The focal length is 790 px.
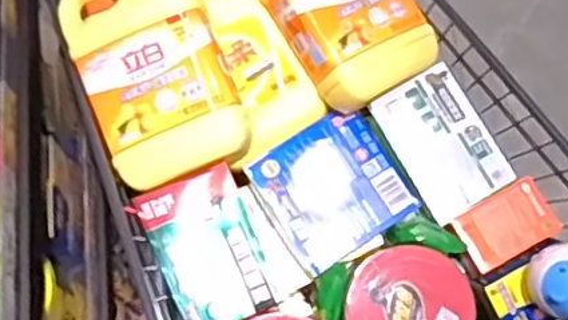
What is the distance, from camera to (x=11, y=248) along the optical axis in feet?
2.58

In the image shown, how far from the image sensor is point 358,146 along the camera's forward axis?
87.3 centimetres

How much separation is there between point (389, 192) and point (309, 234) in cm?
10.3

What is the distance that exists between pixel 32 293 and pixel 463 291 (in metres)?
0.44

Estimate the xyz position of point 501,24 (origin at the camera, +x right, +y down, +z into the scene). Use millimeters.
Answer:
(507, -315, 1808)

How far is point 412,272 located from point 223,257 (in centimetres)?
19.9

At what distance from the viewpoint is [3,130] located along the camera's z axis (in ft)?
2.73

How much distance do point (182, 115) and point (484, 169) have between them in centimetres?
32.7

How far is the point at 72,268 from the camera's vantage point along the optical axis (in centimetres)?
103.0

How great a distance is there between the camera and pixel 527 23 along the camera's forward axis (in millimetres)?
1807

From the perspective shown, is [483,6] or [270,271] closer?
[270,271]

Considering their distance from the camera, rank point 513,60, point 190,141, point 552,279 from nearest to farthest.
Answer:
point 552,279 < point 190,141 < point 513,60

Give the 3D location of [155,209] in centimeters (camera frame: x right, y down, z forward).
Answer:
(-13.2, 5.2, 83.2)

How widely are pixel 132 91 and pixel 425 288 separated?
1.185 feet

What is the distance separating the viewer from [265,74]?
87.9 centimetres

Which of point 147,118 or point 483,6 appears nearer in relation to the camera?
point 147,118

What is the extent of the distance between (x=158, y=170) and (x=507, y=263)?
1.241 ft

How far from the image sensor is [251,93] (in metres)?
0.87

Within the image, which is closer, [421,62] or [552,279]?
[552,279]

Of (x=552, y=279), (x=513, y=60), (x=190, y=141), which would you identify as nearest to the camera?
(x=552, y=279)

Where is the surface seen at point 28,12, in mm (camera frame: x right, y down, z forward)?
(-285, -164, 923)

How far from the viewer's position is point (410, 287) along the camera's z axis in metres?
0.81

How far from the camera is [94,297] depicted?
1.04m
